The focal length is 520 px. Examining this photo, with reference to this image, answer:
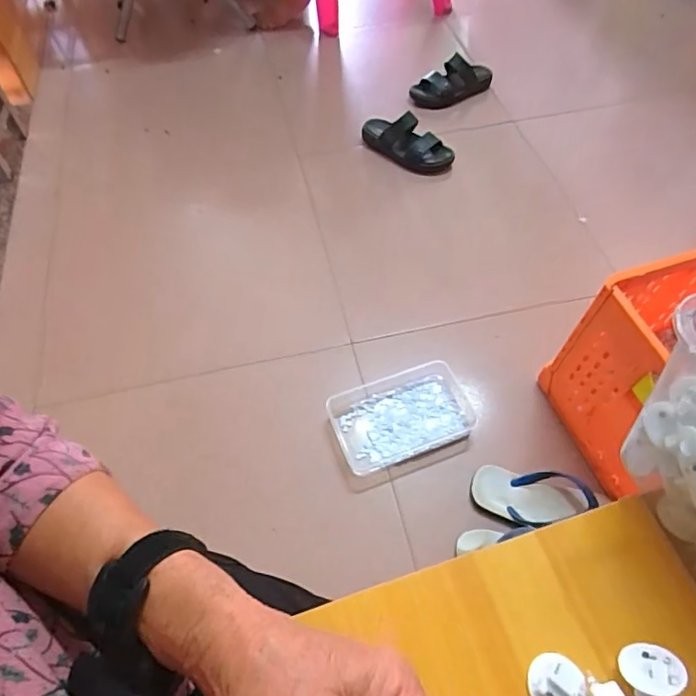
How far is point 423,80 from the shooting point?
1394 millimetres

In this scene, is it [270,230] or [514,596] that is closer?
[514,596]

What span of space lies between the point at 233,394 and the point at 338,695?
764 mm

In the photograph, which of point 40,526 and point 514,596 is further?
point 514,596

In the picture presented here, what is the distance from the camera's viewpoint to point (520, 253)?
1.405 metres

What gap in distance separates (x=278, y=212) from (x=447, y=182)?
46.0 centimetres

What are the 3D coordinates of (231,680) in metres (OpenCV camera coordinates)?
(-0.050, 0.144, 0.224)

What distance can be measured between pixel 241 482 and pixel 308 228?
2.306ft

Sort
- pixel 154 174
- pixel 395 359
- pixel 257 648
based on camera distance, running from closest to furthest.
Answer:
pixel 257 648
pixel 395 359
pixel 154 174

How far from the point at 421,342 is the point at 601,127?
0.810 m

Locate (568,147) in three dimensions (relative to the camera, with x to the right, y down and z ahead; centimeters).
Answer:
(57.2, -51.9, 133.8)

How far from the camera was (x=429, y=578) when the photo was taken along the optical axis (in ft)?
1.064

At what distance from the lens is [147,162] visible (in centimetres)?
151.4

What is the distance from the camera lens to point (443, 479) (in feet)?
2.857

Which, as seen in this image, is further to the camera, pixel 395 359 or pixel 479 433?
pixel 395 359

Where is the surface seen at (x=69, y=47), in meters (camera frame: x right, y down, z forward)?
(-1.189, -1.283, 2.206)

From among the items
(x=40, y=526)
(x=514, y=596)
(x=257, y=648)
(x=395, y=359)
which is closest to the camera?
(x=257, y=648)

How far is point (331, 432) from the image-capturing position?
91.2 cm

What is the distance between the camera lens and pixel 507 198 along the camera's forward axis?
1399 millimetres

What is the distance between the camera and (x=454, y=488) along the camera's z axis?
0.863 metres

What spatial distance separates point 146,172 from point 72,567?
144.5 centimetres

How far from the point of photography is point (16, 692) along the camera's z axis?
0.251 m

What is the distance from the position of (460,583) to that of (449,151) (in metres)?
1.178
